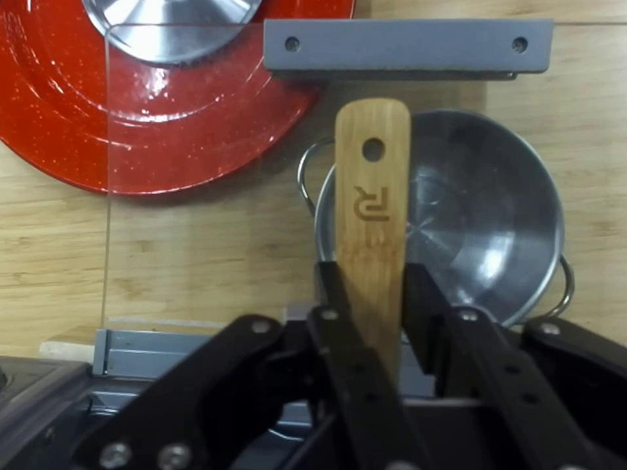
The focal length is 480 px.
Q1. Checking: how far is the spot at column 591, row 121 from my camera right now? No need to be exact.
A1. 11 inches.

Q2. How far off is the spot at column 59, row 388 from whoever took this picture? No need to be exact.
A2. 8 inches.

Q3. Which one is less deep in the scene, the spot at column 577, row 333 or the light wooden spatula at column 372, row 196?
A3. The spot at column 577, row 333.

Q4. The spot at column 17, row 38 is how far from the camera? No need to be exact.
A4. 12 inches.

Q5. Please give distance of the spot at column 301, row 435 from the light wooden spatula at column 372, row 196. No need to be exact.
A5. 5 inches.

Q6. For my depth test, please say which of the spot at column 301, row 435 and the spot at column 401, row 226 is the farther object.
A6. The spot at column 301, row 435.

